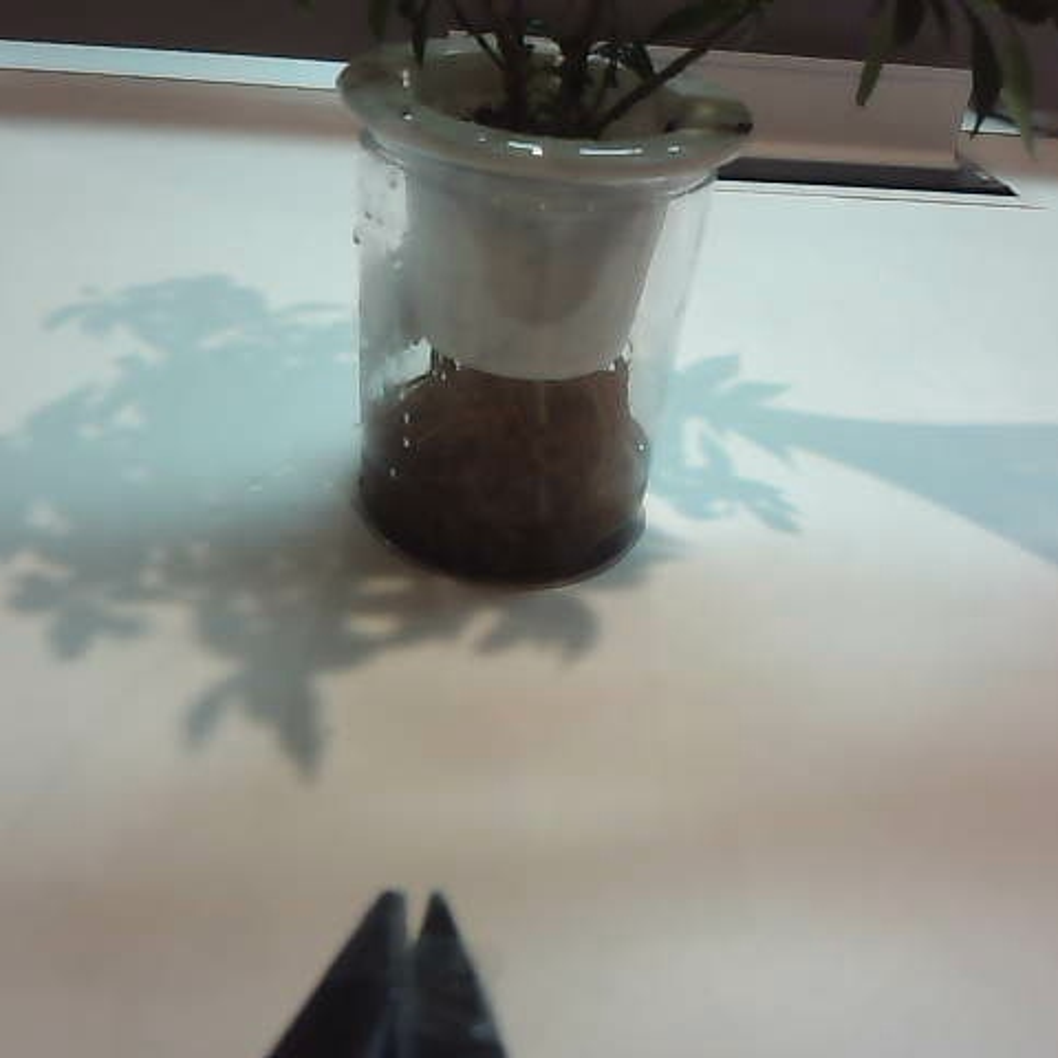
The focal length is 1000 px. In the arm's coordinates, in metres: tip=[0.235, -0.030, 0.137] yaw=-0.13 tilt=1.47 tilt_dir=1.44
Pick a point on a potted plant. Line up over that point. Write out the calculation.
Potted plant: at (523, 329)
Spot straight below the gripper: below the image
Gap right in the image ~ 0.012 m
Gap up in the image ~ 0.204 m
Image right, in the arm's axes = (cos(yaw), sin(yaw)) = (cos(-0.13), sin(-0.13)) = (0.992, -0.130)
Image up, in the arm's axes = (-sin(yaw), cos(yaw)) = (0.130, 0.992)
Move = gap right * image right + gap up * image up = 0.012 * (0.992, -0.130) + 0.204 * (0.130, 0.992) = (0.038, 0.201) m
New position = tip + move = (0.235, -0.030) + (0.038, 0.201) = (0.273, 0.171) m
Distance to move = sqrt(0.038**2 + 0.201**2) = 0.205 m
Already lined up (within 0.02 m)? 0.205 >= 0.02, so no
